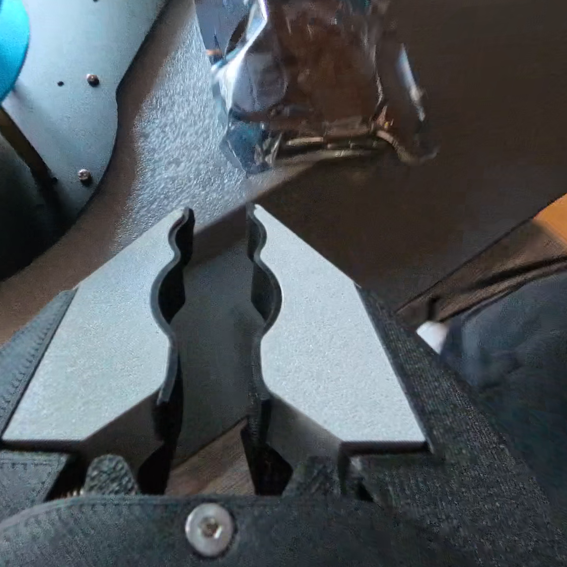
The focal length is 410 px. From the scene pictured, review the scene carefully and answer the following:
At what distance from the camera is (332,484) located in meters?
0.06

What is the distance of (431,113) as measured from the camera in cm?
19.3

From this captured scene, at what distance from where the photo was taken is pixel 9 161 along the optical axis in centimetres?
15.2

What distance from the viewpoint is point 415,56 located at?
0.673ft

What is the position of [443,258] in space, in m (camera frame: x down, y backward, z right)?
(-0.011, -0.168, 0.059)

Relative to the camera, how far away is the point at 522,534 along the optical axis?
0.06 m

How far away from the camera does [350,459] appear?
0.221ft

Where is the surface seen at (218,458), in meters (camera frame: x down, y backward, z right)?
(0.425, -1.034, -0.172)

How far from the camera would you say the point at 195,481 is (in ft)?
3.43

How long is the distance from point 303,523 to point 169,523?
0.02 metres

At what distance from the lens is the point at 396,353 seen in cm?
8.4

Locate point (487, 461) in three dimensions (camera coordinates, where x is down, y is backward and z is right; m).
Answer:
(0.026, -0.069, 0.029)

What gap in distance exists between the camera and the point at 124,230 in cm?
15.4

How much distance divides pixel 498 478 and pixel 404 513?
1.6 centimetres
